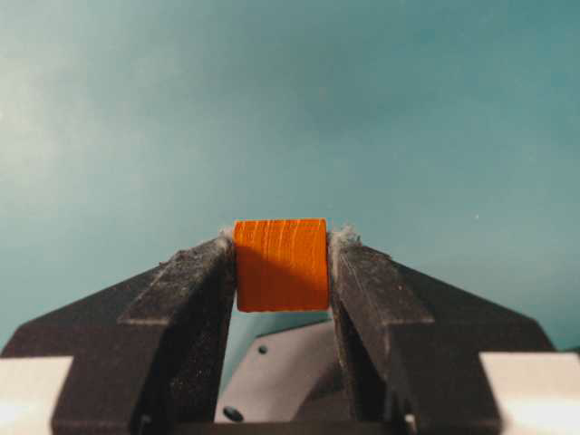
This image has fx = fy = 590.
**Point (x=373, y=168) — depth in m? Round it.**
0.32m

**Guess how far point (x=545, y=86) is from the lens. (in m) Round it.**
0.31m

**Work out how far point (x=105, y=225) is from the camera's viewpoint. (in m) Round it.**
0.34m

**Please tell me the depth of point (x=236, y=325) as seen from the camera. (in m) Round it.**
0.33m

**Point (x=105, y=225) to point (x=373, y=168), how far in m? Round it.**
0.16m

